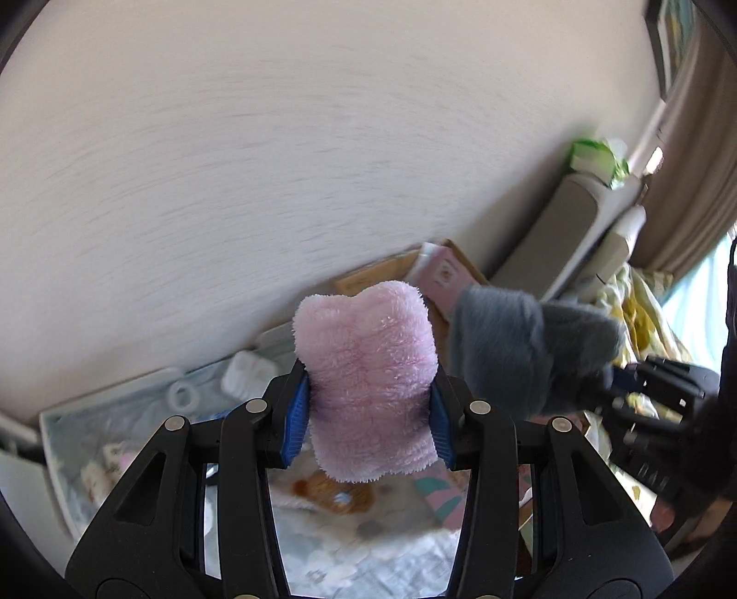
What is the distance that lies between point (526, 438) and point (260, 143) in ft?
0.643

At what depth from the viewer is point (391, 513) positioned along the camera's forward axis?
25.1 cm

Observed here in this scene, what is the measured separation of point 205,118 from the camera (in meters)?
0.115

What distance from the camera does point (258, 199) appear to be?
186mm

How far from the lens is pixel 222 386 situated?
0.281 m

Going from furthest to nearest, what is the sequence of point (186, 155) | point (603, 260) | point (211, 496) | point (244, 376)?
point (603, 260)
point (244, 376)
point (211, 496)
point (186, 155)

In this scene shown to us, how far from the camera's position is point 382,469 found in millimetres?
100

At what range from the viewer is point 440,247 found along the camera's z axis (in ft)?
1.330

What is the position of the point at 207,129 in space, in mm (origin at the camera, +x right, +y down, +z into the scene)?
(-90, -90, 121)

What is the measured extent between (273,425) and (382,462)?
54 mm

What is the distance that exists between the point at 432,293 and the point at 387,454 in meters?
0.344

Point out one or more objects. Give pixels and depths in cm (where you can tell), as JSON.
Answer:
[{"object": "grey sock", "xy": [521, 346]}, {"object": "fluffy pink sock", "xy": [369, 369], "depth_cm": 9.9}]

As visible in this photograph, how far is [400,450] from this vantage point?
101mm

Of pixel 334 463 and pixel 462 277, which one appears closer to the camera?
pixel 334 463

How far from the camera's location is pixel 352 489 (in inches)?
9.67

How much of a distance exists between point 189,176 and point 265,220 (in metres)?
0.077

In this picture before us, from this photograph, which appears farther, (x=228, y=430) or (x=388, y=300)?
(x=388, y=300)

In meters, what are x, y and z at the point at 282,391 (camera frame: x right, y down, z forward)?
(-0.028, 0.034, 0.086)
